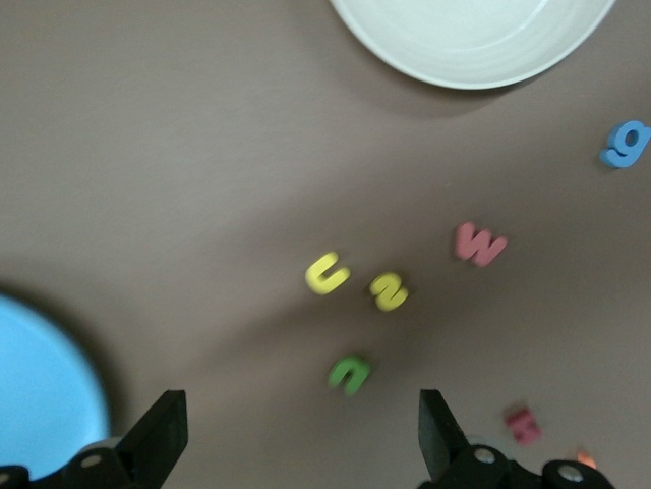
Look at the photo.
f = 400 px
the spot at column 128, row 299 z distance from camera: 274 mm
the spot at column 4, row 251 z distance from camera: 262 mm
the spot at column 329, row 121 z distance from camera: 265 mm
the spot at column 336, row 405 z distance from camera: 302 mm
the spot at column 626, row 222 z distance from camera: 295 mm
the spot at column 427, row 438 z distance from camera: 136 mm
